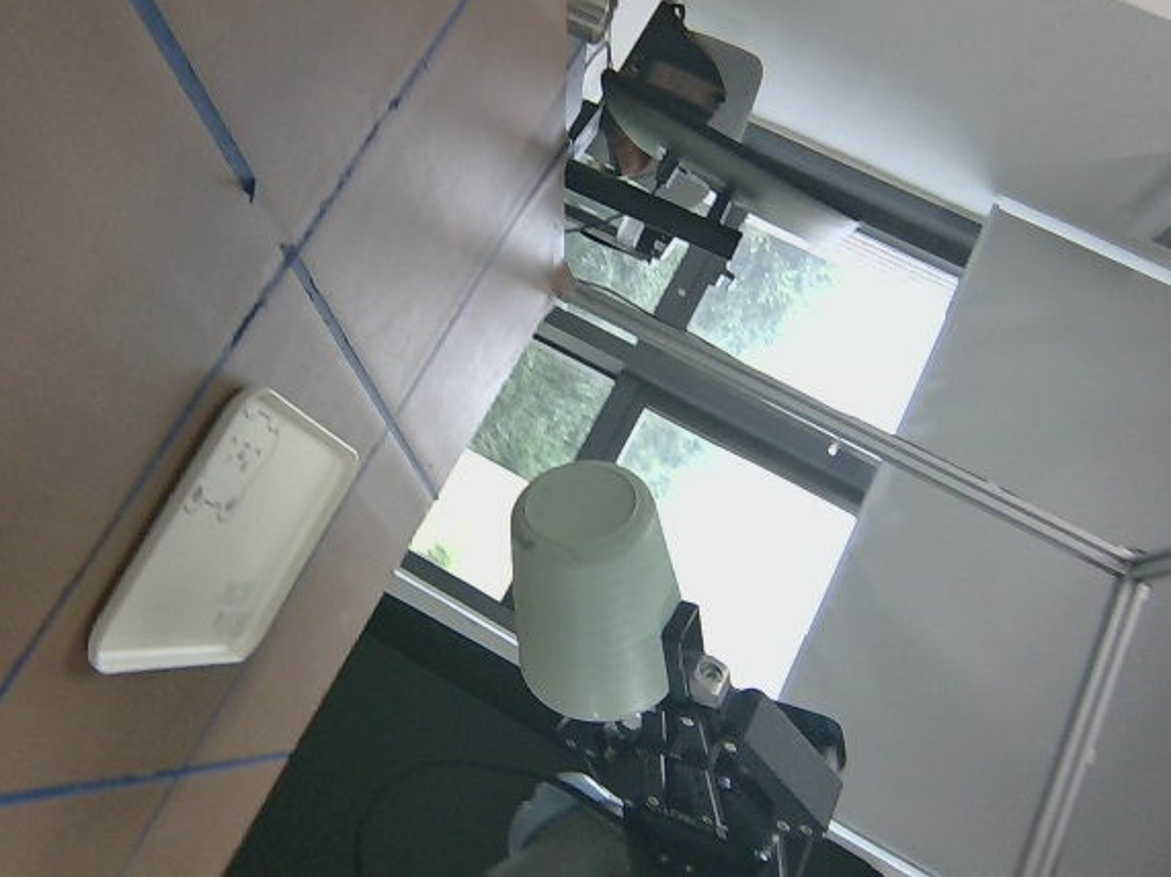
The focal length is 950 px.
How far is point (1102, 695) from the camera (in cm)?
124.8
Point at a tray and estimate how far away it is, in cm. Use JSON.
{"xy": [218, 558], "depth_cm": 77.4}
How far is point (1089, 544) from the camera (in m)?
1.285
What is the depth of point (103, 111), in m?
0.427
